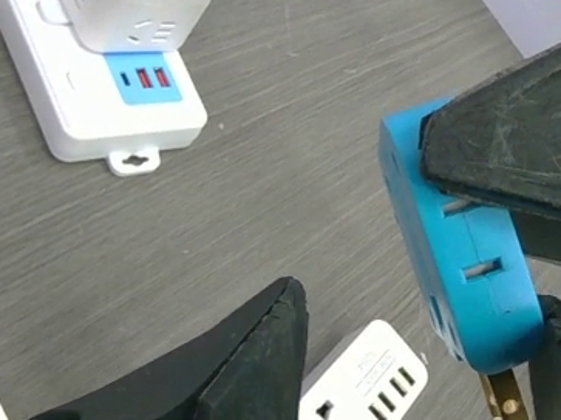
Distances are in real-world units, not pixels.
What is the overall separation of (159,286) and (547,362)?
0.898 ft

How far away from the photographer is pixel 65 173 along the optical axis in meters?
0.372

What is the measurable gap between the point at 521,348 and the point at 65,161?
0.296 meters

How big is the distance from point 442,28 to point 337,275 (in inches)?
11.86

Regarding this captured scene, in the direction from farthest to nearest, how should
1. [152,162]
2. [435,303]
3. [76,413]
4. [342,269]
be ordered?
[342,269]
[152,162]
[435,303]
[76,413]

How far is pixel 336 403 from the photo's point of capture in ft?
1.130

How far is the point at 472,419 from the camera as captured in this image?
41.6 cm

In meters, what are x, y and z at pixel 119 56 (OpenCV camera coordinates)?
(-0.082, -0.081, 0.382)

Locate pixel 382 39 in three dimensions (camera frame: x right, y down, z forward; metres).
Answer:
(0.086, -0.142, 0.553)

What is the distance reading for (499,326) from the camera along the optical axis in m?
0.119

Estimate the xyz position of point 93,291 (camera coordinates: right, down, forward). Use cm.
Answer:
(-8.7, 4.0, 35.0)

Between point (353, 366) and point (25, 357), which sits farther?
point (353, 366)

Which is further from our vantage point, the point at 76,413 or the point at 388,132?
the point at 388,132

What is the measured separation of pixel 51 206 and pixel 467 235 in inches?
11.02

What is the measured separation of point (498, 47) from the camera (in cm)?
64.2

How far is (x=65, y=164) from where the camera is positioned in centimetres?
37.4

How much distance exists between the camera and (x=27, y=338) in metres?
0.327

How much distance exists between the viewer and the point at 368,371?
14.27 inches

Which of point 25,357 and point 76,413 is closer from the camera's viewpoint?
point 76,413

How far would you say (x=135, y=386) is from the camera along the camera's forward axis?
0.309 ft

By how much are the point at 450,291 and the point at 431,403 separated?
0.313m

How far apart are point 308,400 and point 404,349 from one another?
7.2cm

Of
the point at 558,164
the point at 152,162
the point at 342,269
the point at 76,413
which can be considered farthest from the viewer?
the point at 342,269
